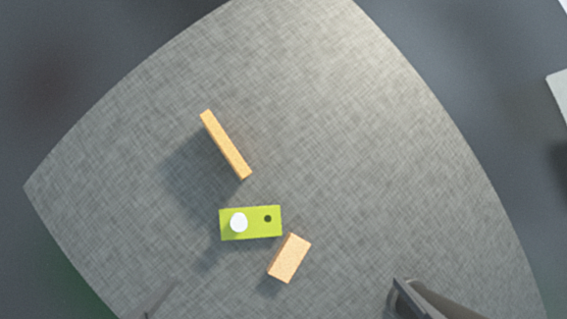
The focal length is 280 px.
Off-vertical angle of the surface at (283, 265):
90 degrees
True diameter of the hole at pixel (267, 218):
13 millimetres
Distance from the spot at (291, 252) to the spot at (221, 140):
201 millimetres
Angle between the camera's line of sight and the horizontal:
78 degrees
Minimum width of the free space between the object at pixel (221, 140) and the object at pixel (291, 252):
111 millimetres
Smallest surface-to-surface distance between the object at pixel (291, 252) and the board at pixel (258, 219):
10 millimetres
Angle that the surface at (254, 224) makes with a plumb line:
90 degrees
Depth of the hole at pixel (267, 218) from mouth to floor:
13 millimetres
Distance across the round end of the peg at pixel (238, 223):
24 millimetres
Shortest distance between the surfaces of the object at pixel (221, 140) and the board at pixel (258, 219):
43 millimetres
